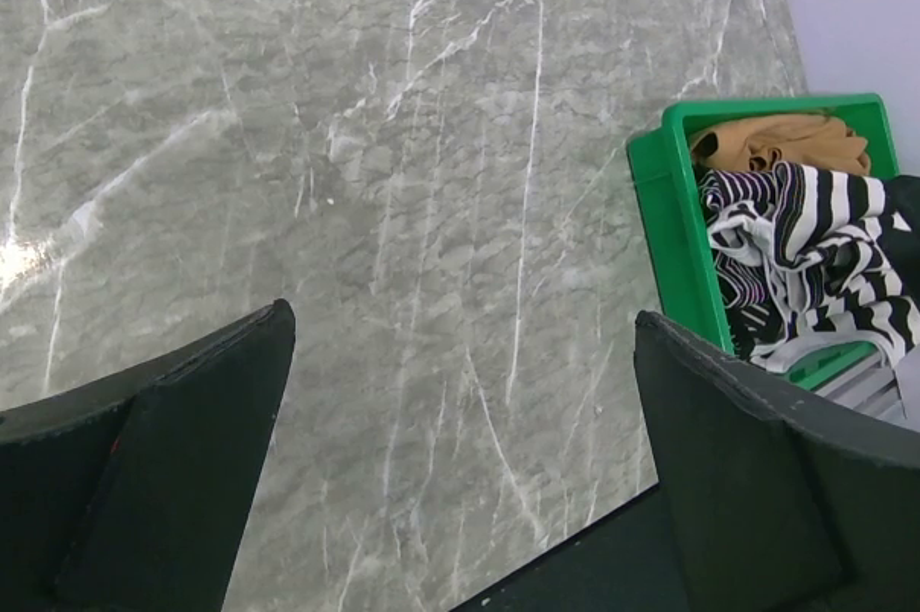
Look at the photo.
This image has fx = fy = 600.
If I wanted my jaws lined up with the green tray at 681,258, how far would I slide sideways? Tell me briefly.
It comes to 6.1 inches right.
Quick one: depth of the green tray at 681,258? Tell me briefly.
Its depth is about 18.1 inches.
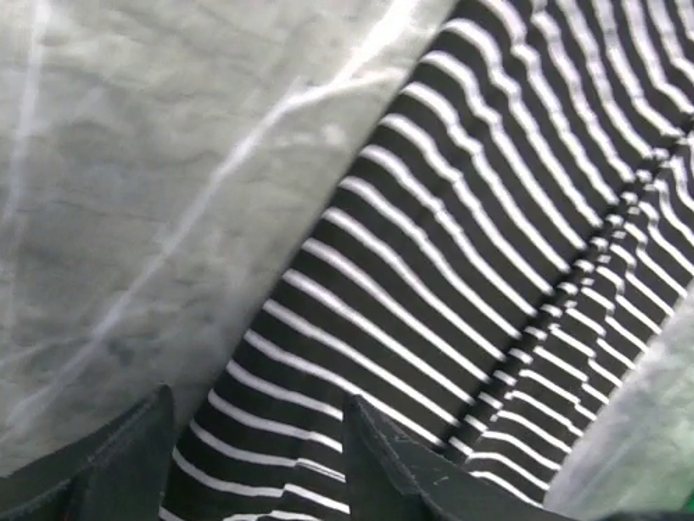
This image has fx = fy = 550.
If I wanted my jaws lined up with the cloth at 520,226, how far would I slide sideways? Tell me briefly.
It comes to 3.4 inches right.
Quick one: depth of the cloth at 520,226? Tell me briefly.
Its depth is about 7.3 inches.
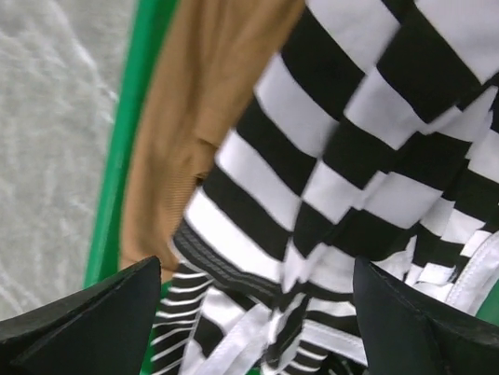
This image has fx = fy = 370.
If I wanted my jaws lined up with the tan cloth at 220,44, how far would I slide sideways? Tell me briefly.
It comes to 0.9 inches left.
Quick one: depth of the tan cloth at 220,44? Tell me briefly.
Its depth is about 7.9 inches.
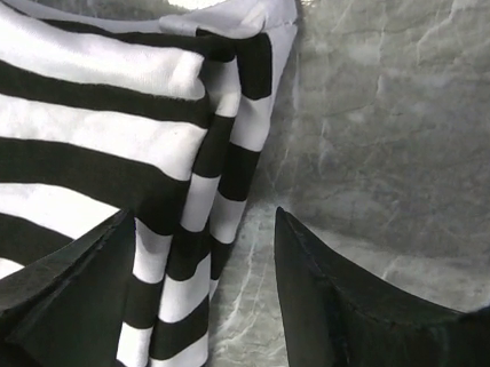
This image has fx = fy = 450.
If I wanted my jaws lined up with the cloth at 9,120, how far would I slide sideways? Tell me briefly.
It comes to 2.5 inches left.
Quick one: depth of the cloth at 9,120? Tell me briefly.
Its depth is about 5.8 inches.
